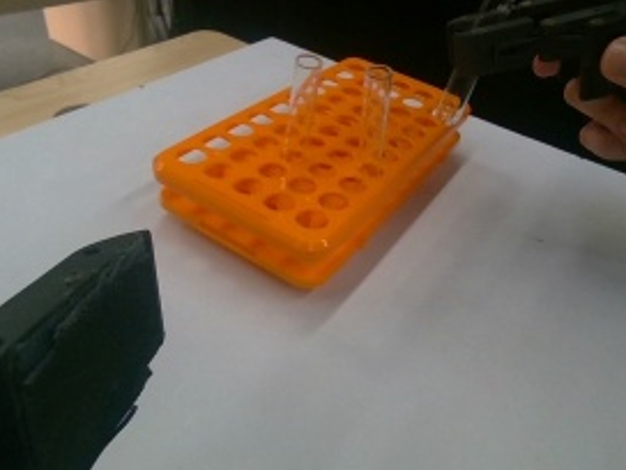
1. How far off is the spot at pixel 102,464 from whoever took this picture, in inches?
8.5
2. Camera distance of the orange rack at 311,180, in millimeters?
306
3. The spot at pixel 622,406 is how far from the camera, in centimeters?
25.9
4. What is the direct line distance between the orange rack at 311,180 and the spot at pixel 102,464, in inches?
7.1
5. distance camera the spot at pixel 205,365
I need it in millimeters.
258
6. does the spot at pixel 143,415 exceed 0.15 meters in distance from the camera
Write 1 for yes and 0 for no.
1
